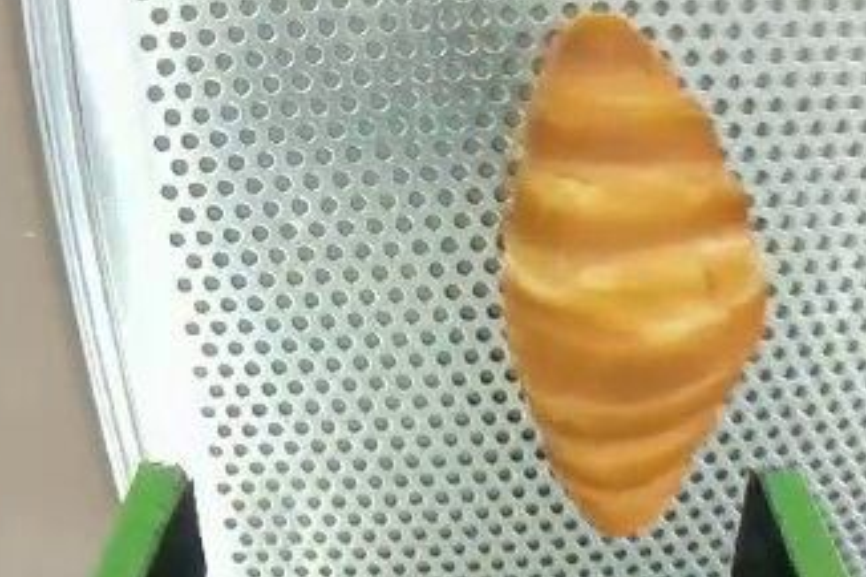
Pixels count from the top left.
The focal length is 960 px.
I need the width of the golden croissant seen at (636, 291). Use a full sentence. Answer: To fit around the golden croissant seen at (636, 291), the fingers should spread 64 millimeters.
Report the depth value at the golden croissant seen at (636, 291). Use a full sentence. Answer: In this image, the depth of the golden croissant seen at (636, 291) is roughly 222 millimeters.
